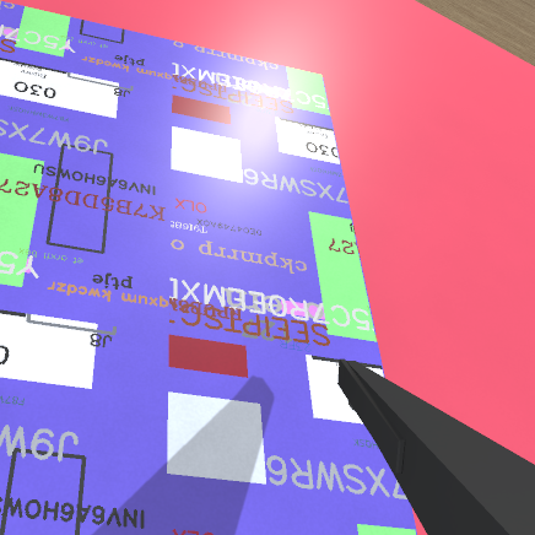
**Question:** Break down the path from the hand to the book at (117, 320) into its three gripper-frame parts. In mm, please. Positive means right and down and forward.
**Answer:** -13, -5, +23

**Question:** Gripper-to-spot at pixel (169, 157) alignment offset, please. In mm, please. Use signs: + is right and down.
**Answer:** +1, -44

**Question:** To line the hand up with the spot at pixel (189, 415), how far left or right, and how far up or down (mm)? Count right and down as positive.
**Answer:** +6, +14

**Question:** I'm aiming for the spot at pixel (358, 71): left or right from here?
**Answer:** right

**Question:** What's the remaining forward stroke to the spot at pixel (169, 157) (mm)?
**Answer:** 77

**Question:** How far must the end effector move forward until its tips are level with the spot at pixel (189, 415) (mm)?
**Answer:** 7

